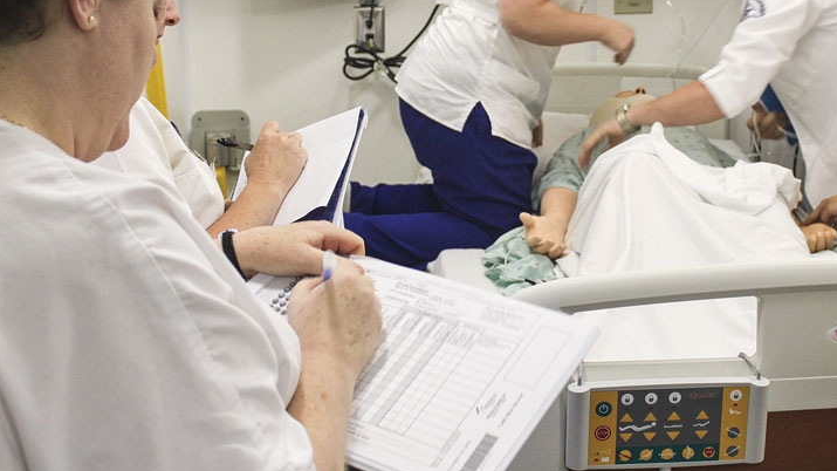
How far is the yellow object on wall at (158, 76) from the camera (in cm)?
244.1
